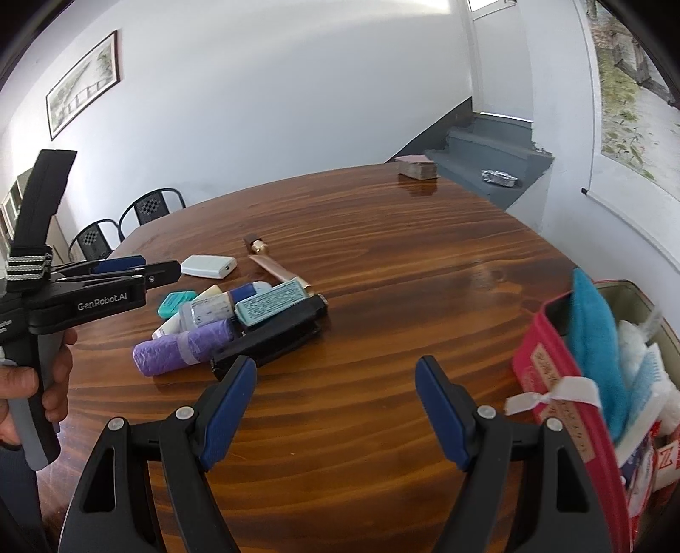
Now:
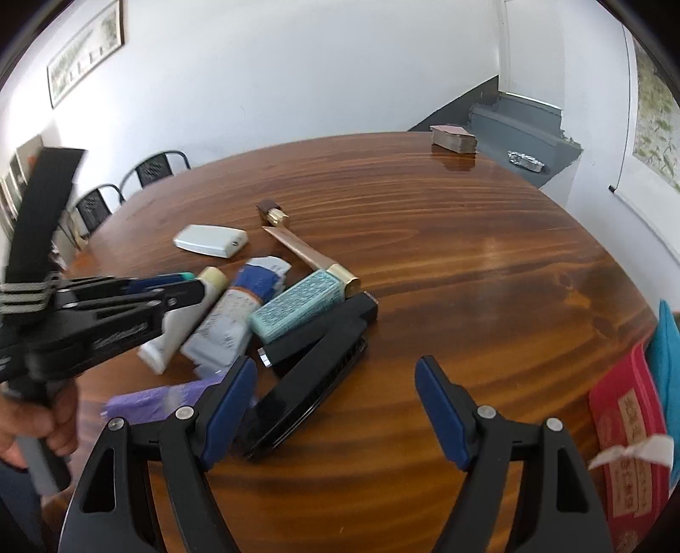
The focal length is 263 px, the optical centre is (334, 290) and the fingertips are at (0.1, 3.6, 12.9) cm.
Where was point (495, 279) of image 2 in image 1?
[425, 279]
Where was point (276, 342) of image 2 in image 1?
[252, 328]
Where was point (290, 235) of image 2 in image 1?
[268, 260]
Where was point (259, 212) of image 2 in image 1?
[245, 243]
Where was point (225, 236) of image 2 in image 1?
[219, 262]
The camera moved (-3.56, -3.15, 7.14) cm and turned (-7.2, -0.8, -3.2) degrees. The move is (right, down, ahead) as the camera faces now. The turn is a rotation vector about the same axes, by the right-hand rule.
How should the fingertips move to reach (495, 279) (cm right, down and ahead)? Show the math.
Match in image 1: (425, 279)
Lens distortion: too large to triangulate
Depth by eye ≈ 20.0 cm
Right of the camera ≈ 14.2 cm
Down from the camera ≈ -1.0 cm
Offset = (right, down, depth) - fingertips = (14.2, -1.0, 20.0) - (0.1, 3.6, 12.9) = (14.1, -4.6, 7.1) cm
Is that point where the fingertips would close? no
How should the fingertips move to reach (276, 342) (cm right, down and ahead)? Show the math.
Match in image 1: (252, 328)
Lens distortion: small
With the camera's turn undone = (252, 328) rotated by (7.2, 0.8, 3.2) degrees = (256, 290)
Shift in y = 290 - 342 = -52 px
Pixels from centre = 290 - 290 = 0 px
Depth = (focal length × move down - pixels from centre × move ahead) / shift = (263 × (-3.15) - 0 × 7.14) / (-52) = (-828.45 - 0) / (-52) = -828.45 / (-52) = 15.9 cm
Right of the camera = (x - centre x) × depth / focal length = (276 - 334) × 15.9 / 263 = -3.5 cm
Down from the camera = (y - centre y) × depth / focal length = (342 - 290) × 15.9 / 263 = 3.1 cm
Offset = (right, down, depth) - fingertips = (-3.5, 3.1, 15.9) - (0.1, 3.6, 12.9) = (-3.6, -0.5, 3.0) cm
Is that point where the fingertips would close? no
